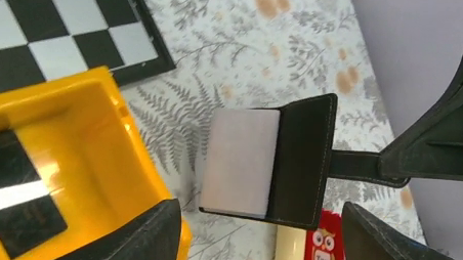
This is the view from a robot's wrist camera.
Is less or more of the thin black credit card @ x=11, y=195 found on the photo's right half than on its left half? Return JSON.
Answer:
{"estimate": "less"}
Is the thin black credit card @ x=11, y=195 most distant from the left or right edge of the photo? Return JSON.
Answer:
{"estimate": "right"}
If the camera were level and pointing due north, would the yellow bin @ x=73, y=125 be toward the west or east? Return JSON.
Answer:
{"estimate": "west"}
